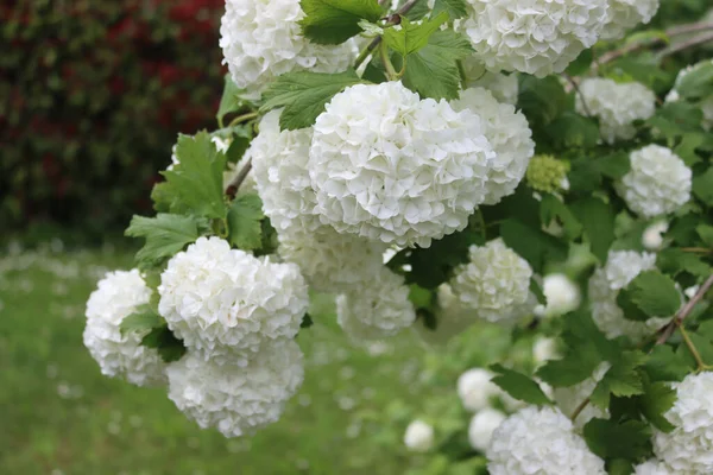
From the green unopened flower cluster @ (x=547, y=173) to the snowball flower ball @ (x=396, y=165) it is 21.1 centimeters.
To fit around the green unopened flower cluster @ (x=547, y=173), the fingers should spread 2.3 centimeters.
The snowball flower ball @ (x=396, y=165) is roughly 8.0 centimeters across.
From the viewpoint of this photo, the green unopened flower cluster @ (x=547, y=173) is 75.1 centimeters away.
